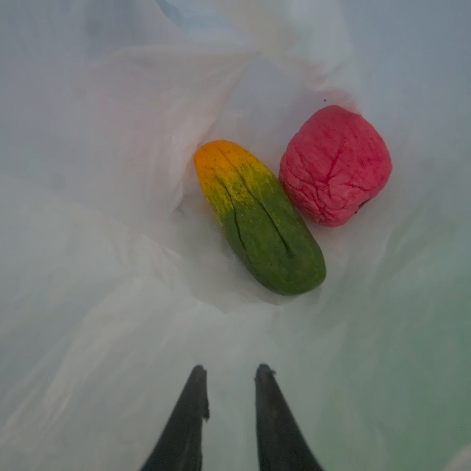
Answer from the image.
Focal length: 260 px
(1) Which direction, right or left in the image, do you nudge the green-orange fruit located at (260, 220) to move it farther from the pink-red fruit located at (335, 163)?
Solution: left
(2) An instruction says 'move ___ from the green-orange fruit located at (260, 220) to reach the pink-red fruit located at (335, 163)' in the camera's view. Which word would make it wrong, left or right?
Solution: left
